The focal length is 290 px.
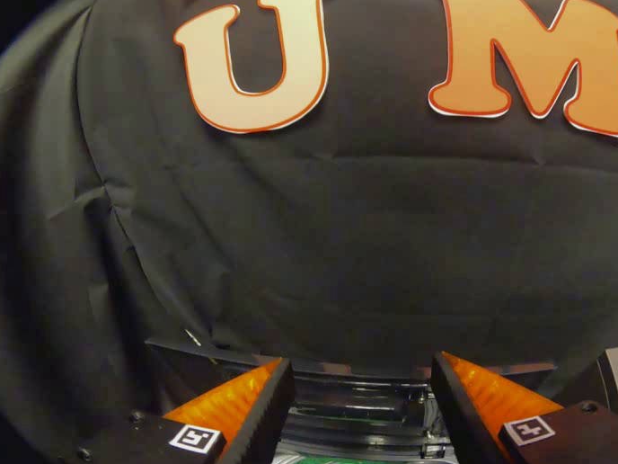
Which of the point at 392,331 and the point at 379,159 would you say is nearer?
the point at 379,159

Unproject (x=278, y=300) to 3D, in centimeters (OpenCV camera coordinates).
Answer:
(-7.5, 17.9, 64.7)

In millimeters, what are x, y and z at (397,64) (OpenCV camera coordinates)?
(103, -255, 305)

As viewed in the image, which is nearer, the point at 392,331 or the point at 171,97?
the point at 171,97

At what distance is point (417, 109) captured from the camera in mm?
332

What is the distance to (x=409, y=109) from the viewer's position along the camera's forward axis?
0.34 meters

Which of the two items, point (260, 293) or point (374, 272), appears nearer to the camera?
point (374, 272)

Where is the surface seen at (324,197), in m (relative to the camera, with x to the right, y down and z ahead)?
(0.024, -0.063, 0.459)

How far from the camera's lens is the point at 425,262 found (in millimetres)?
461

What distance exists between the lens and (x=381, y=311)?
0.56m

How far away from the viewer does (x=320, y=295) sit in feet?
1.93

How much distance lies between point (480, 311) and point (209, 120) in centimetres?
64.8

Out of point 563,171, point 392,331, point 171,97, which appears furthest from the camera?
point 392,331

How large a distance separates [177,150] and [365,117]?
1.214ft

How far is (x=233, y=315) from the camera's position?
0.74 m

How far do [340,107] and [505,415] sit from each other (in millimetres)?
412

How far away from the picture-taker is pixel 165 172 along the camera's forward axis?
1.801 ft

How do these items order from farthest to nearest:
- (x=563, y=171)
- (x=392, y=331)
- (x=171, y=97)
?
(x=392, y=331)
(x=171, y=97)
(x=563, y=171)

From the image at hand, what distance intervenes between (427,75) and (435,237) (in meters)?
0.28

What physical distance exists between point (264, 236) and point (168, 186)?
0.833ft

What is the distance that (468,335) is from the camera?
514 millimetres

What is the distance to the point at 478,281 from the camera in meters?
0.44

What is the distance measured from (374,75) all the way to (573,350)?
2.657 ft
